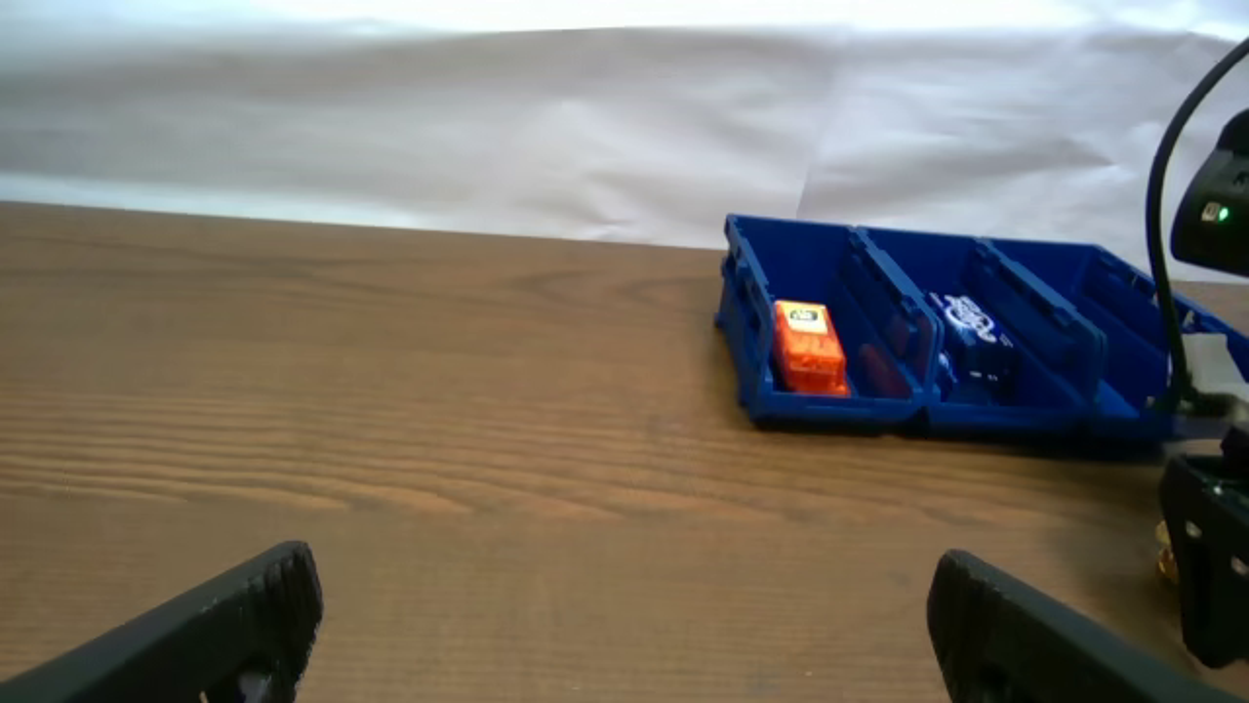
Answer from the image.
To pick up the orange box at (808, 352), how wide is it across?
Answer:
4.1 centimeters
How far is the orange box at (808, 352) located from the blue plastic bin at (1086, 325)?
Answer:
16.0 centimeters
